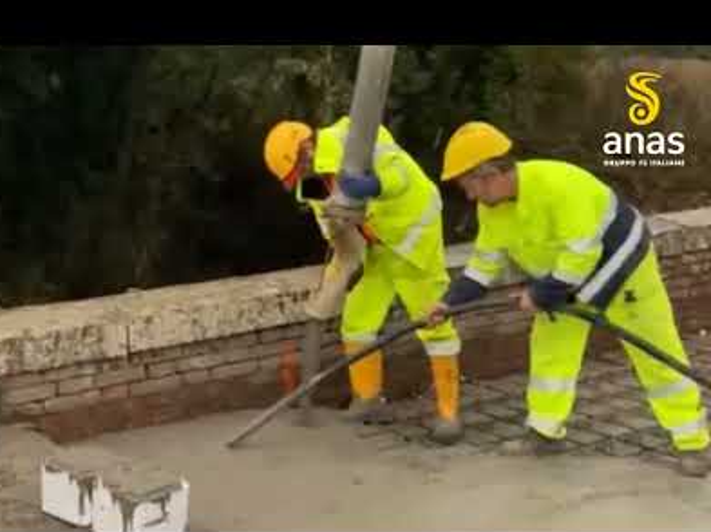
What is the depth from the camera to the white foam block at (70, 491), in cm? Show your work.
Opposite edges: (67, 469), (67, 524)
Physical size across the view ≈ 19.7 cm
Size in pixels = 524 - 469 = 55 px
Focal length ≈ 1370 px
Distance = focal length × physical size / size in pixels = 1370 × 19.7 / 55 = 490.7 cm
